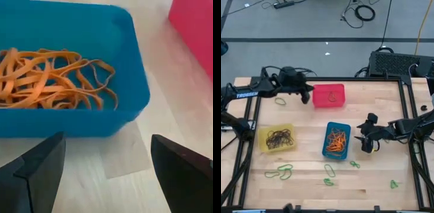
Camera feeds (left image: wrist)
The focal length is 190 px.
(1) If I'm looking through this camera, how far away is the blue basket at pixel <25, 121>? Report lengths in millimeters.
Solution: 160
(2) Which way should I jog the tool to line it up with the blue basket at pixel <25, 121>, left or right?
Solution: left
